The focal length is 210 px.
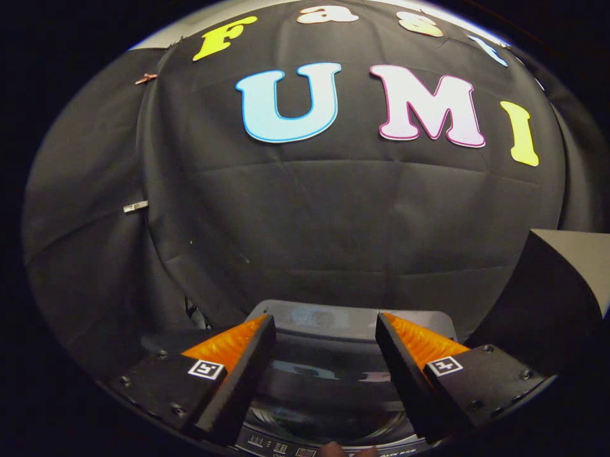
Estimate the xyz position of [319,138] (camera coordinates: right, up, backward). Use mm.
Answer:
(35, 284, -518)

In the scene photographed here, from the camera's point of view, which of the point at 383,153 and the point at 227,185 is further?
the point at 227,185

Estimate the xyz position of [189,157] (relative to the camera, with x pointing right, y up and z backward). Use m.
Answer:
(-0.405, 0.283, -0.598)

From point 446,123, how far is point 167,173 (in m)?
0.953

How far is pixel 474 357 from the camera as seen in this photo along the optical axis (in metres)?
0.052

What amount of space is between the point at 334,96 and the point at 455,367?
64.2cm

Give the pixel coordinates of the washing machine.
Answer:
(327, 374)

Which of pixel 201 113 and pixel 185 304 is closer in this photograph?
pixel 201 113

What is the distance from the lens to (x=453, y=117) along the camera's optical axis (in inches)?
15.93

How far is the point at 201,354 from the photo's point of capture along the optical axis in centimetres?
8.3

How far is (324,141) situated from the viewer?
52.0cm

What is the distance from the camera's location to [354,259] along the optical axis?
24.71 inches

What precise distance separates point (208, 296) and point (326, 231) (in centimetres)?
65.4

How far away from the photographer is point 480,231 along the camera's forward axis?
19.86 inches

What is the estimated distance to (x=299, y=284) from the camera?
69.7 cm

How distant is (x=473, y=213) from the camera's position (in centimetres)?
49.5

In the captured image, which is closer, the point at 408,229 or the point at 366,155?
the point at 366,155

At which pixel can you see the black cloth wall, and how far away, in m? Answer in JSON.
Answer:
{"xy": [327, 222], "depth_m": 0.602}

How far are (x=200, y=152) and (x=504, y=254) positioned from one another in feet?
3.790
